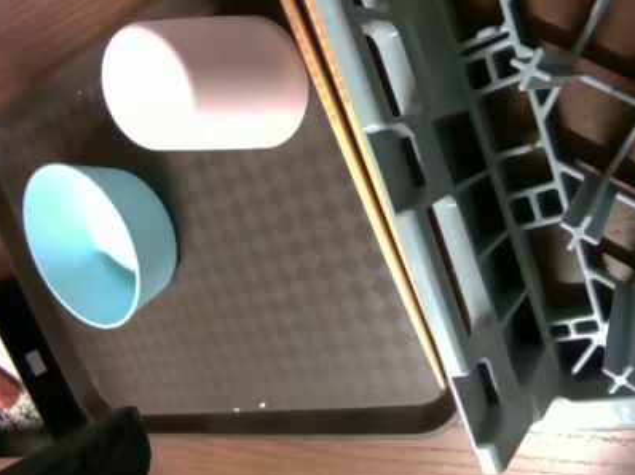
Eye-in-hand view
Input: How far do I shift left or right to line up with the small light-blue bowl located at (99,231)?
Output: Left 23.1 cm
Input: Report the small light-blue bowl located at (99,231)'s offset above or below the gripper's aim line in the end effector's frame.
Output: Down 7.9 cm
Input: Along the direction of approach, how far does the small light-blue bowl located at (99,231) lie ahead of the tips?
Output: 30.7 cm
